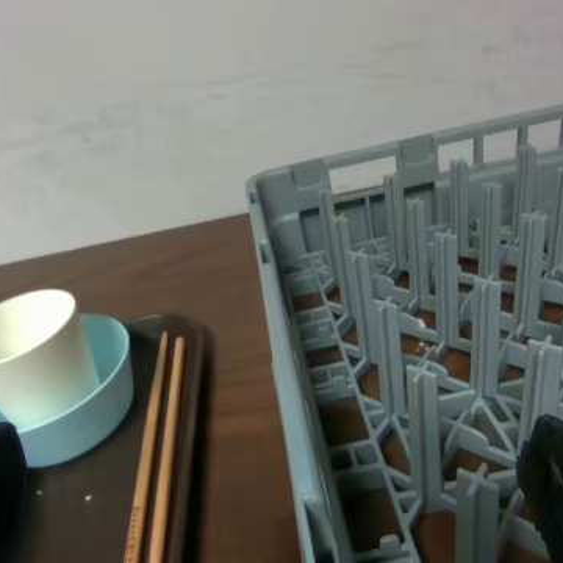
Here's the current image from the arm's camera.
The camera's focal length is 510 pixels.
If the chopstick at (138, 513) slid a bit leftward in the camera's view, would the room between it and the gripper become smaller or larger? Return JSON.
=> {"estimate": "larger"}
Should a hand pushing the chopstick at (138, 513) toward the gripper rest on its right side, camera's view? Return JSON.
=> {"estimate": "no"}
